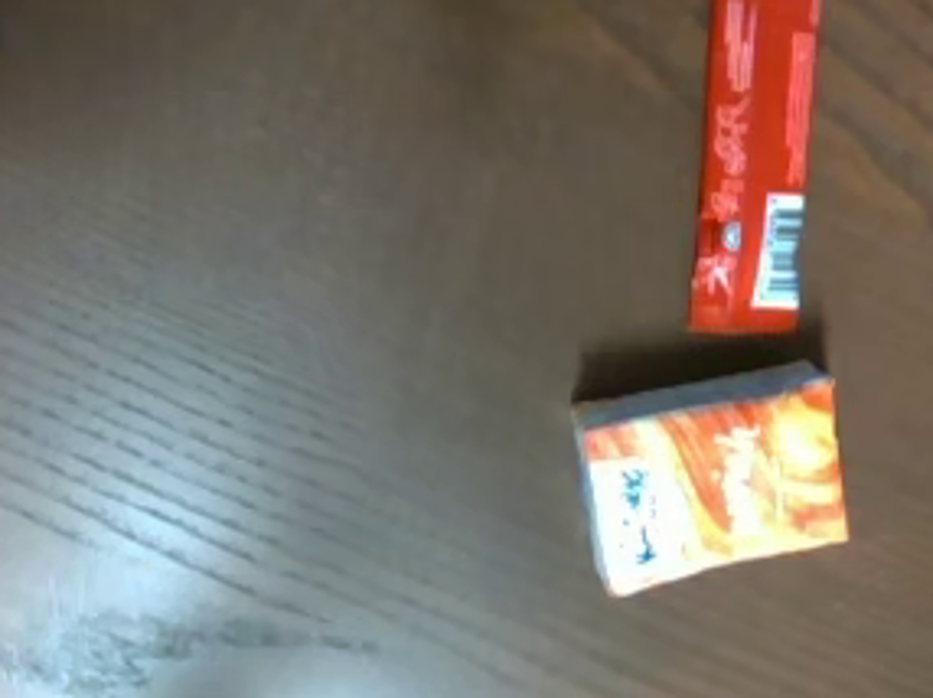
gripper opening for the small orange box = 0.071 metres.
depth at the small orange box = 0.294 metres.
